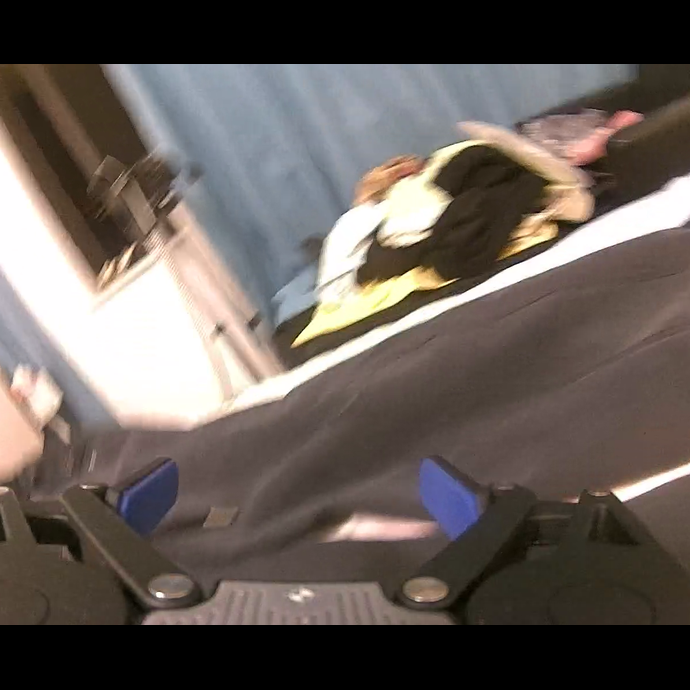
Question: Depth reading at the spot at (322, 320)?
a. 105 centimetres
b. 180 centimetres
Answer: a. 105 centimetres

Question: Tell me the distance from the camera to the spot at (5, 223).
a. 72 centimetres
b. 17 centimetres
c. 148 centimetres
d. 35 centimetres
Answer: c. 148 centimetres

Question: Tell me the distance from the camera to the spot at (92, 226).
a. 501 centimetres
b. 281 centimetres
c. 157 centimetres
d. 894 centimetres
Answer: c. 157 centimetres

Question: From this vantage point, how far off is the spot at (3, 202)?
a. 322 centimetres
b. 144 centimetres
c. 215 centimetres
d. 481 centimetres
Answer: b. 144 centimetres

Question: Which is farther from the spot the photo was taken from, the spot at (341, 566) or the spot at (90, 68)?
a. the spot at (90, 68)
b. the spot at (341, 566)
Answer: a. the spot at (90, 68)

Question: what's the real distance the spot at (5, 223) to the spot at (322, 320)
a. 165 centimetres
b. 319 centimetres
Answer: a. 165 centimetres

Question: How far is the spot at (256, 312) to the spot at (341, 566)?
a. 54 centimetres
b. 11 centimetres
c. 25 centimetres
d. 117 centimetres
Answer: d. 117 centimetres

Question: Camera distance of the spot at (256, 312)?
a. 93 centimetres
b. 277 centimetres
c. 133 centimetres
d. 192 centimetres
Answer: c. 133 centimetres

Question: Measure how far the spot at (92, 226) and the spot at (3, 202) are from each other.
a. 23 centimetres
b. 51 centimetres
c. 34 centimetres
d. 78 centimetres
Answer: b. 51 centimetres

